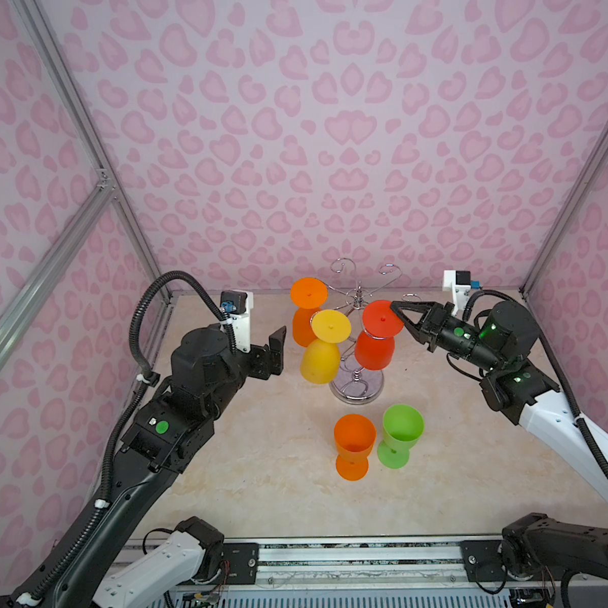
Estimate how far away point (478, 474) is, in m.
0.866
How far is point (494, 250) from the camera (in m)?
1.153
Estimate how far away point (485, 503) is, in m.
0.830
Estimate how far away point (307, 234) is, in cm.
110.3
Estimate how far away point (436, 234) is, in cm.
110.8
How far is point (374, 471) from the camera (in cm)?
86.6
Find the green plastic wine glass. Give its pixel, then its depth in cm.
(403, 424), 82.4 cm
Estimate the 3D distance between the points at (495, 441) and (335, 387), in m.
0.408
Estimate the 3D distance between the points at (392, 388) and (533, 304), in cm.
61.2
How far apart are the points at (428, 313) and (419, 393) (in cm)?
40.8
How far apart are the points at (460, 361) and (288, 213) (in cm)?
64.8
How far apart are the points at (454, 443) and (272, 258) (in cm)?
72.7
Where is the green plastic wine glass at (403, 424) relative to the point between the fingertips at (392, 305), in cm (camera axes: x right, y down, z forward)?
4.8, 25.2, 13.8
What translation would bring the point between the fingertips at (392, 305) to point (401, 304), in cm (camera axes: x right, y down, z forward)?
1.5, -0.1, -0.9
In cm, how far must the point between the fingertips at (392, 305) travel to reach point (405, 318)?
3.9
